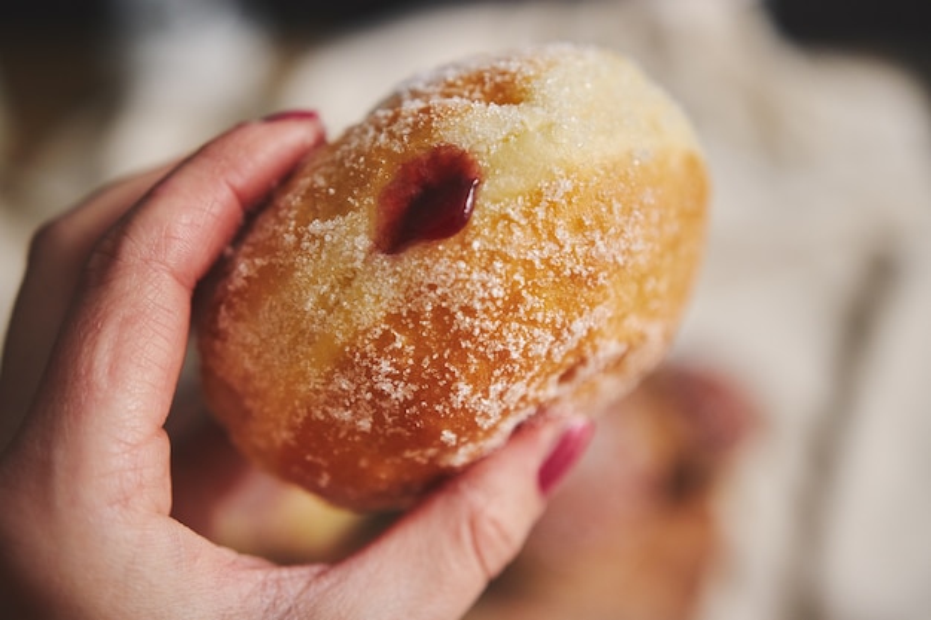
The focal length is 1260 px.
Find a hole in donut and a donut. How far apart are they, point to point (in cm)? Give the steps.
Hole in donut: pixel (427, 198), depth ≈ 19.4 cm
Donut: pixel (457, 272), depth ≈ 19.1 cm
Offset in the image plane ≈ 1.2 cm
Depth offset = 19.4 - 19.1 = 0.3 cm
Straight-line distance = sqrt(offset in the image plane^2 + depth offset^2) = sqrt(1.2^2 + 0.3^2) = 1.2 cm
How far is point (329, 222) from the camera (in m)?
0.199
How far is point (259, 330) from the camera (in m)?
0.202
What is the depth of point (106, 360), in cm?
19.0
